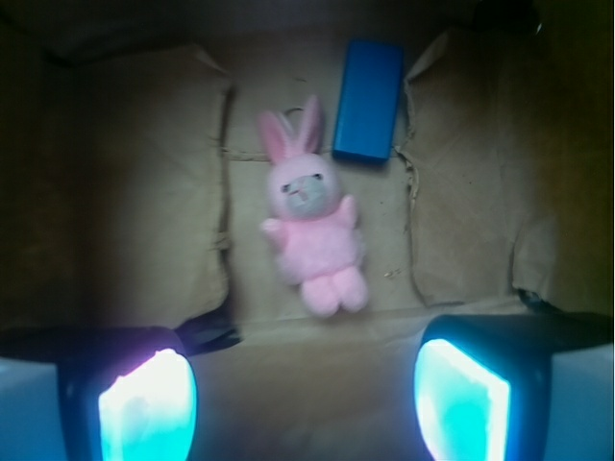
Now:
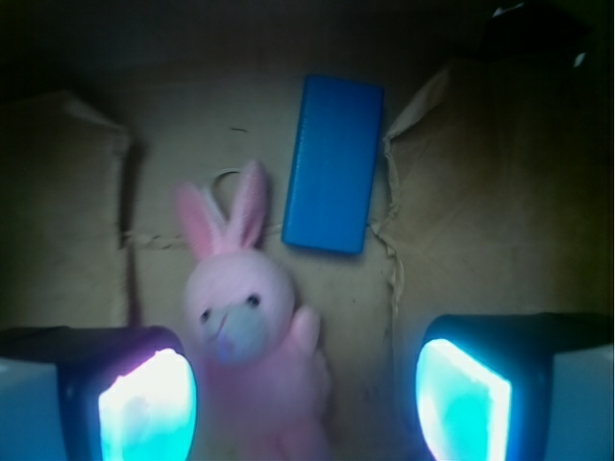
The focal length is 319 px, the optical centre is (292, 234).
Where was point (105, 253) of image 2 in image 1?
[207, 162]
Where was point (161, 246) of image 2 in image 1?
[247, 158]
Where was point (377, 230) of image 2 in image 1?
[399, 149]
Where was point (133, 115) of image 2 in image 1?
[228, 69]
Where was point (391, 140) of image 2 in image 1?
[409, 82]
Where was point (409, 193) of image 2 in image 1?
[422, 123]
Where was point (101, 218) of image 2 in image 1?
[205, 139]
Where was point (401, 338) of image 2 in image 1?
[416, 226]
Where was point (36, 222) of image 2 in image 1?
[156, 142]
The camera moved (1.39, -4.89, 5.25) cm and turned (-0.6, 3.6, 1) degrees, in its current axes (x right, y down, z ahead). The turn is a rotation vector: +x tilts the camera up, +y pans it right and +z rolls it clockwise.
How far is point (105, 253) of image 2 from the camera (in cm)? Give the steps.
Match in image 1: (207, 162)
Lens distortion: small
Without the rotation = (207, 162) rotated by (0.6, -3.6, -1) degrees = (184, 159)
Disparity in y = 159 - 253 = -94 px
Pixels from centre = 159 - 234 = -75 px
Depth = (focal length * move down - pixels from centre * move ahead) / disparity = (319 * (-4.89) - (-75) * 5.25) / (-94) = (-1559.91 - (-393.75)) / (-94) = -1166.16 / (-94) = 12.4 cm
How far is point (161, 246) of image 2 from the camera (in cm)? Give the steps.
Match in image 1: (247, 158)
Lens distortion: small
Without the rotation = (247, 158) rotated by (0.6, -3.6, -1) degrees = (225, 155)
Disparity in y = 155 - 246 = -91 px
Pixels from centre = 155 - 234 = -79 px
Depth = (focal length * move down - pixels from centre * move ahead) / disparity = (319 * (-4.89) - (-79) * 5.25) / (-91) = (-1559.91 - (-414.75)) / (-91) = -1145.16 / (-91) = 12.6 cm
